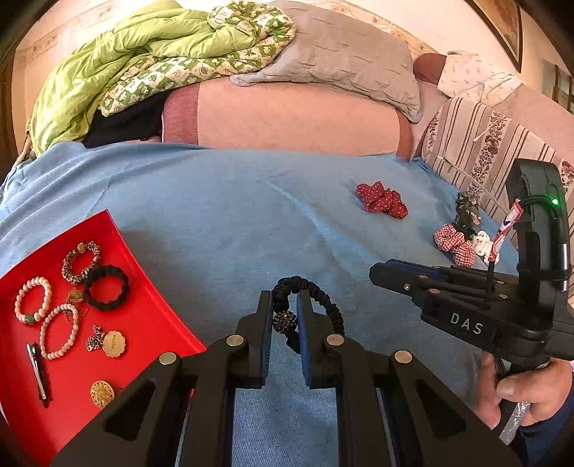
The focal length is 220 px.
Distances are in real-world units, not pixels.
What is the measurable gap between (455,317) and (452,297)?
0.01 m

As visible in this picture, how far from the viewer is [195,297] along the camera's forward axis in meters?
0.19

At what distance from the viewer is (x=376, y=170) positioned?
1.713 feet

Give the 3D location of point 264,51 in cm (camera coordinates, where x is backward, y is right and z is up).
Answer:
(-40.0, -5.3, 46.9)

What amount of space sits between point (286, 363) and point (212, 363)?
0.11 metres

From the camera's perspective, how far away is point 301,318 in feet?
0.31

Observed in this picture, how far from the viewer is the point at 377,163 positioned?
563 mm

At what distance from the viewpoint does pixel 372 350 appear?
0.583 ft

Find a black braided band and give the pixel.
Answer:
(107, 292)

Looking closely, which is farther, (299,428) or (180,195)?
(180,195)

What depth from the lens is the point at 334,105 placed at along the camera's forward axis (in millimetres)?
530

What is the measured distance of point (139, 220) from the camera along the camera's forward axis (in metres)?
0.25

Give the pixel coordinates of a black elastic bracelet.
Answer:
(323, 298)

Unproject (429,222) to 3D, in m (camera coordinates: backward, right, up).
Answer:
(-0.376, 0.292, 0.037)

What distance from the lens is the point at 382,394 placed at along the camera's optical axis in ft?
0.20

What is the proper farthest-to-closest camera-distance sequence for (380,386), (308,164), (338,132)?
(338,132) → (308,164) → (380,386)

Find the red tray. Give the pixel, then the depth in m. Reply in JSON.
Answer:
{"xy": [151, 309], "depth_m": 0.168}

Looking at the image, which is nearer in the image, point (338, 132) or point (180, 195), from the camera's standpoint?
point (180, 195)

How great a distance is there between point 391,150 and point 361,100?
196 mm

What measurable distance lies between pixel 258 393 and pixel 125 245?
18.0 centimetres
